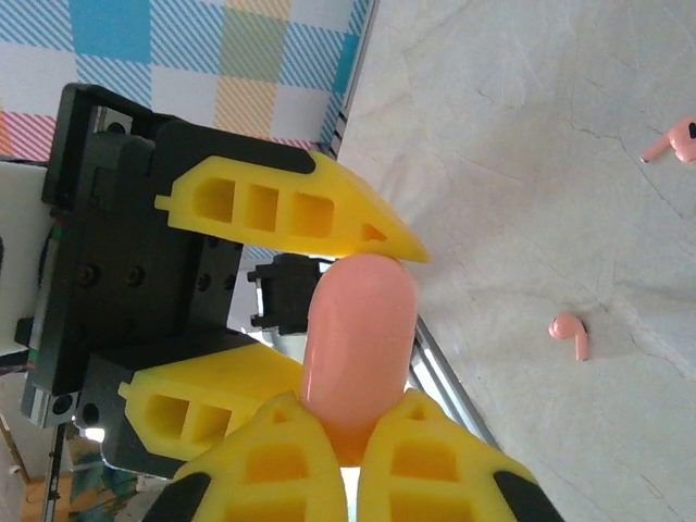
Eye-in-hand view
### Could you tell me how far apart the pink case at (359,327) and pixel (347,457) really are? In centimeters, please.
2.3 centimeters or so.

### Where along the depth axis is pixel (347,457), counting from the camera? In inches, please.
2.6 inches.

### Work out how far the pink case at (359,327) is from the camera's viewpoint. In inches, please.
Its depth is about 3.2 inches.

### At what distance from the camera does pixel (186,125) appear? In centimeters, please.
It's 10.4 centimeters away.

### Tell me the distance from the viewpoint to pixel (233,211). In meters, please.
Approximately 0.110 meters.

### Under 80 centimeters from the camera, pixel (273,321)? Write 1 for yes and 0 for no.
1

